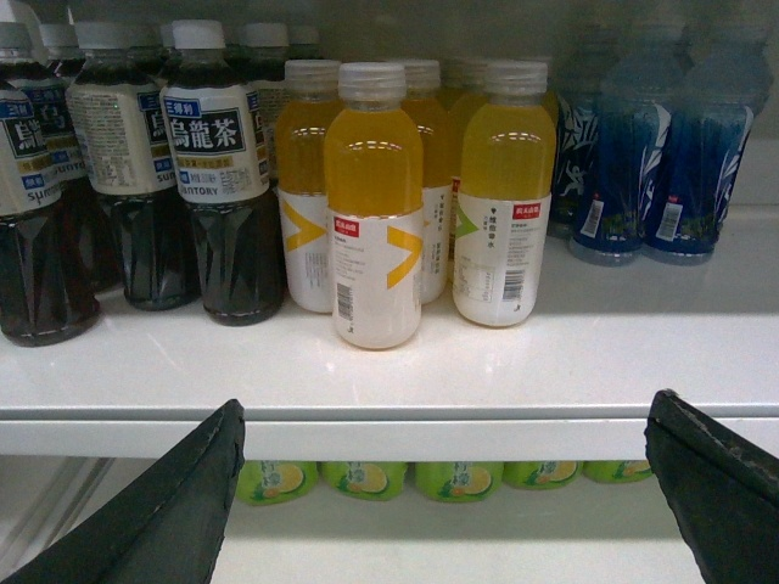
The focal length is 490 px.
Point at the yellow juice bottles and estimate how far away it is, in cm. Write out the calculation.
Pixel: (374, 206)
Edges: (373, 62), (373, 349)
Span in the image = 349 - 62 = 287 px
Real span: about 18.2 cm
Depth = focal length * real span / span in the image = 490 * 18.2 / 287 = 31.1 cm
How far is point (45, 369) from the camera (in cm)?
33.1
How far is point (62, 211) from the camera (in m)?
0.338
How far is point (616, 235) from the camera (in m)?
0.462
